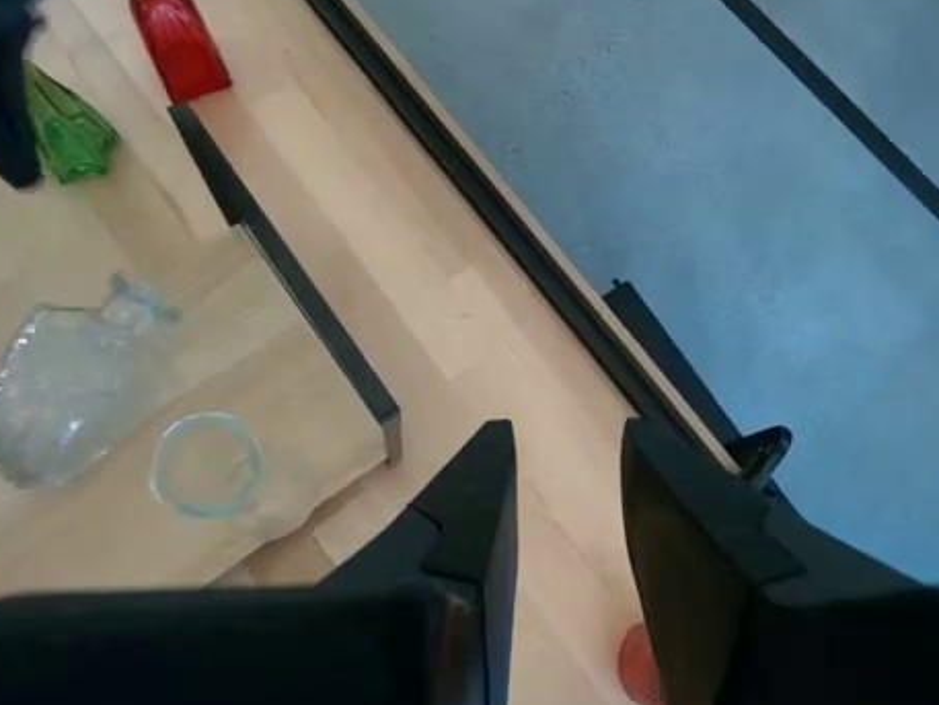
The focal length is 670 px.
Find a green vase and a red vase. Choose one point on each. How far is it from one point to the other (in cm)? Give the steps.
Green vase: at (77, 134), depth ≈ 49.9 cm
Red vase: at (169, 19), depth ≈ 48.4 cm
Gap across the image ≈ 11.1 cm
Depth gap = 49.9 - 48.4 = 1.5 cm
Straight-line distance = sqrt(gap across the image^2 + depth gap^2) = sqrt(11.1^2 + 1.5^2) = 11.2 cm
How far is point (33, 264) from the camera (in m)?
0.494
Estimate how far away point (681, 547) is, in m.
0.076
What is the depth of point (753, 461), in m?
0.485
